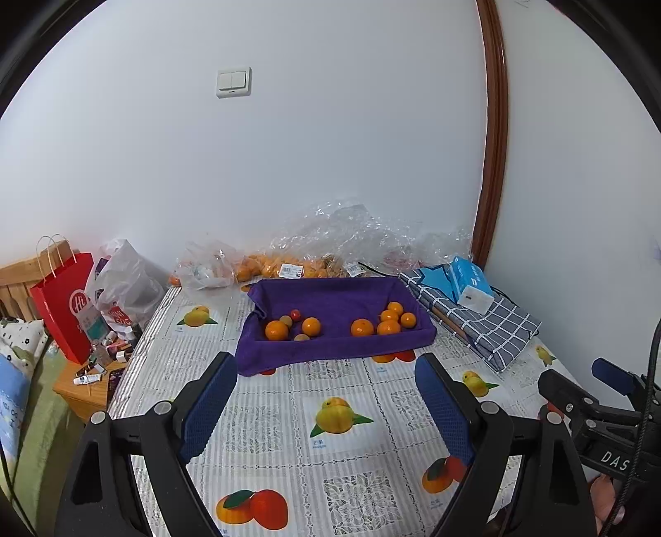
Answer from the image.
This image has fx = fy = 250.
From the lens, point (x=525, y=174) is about five hundred forty-five millimetres away.
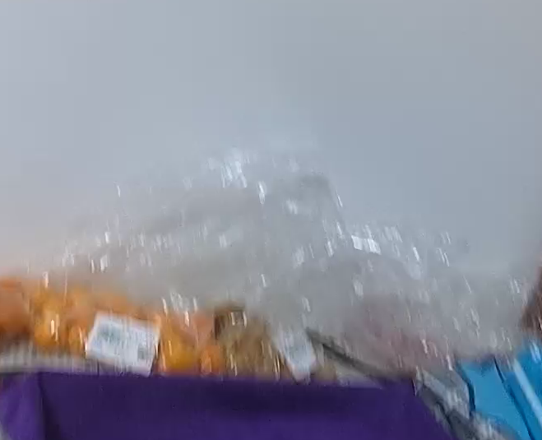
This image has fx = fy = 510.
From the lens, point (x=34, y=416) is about two hundred sixty-two millimetres away.
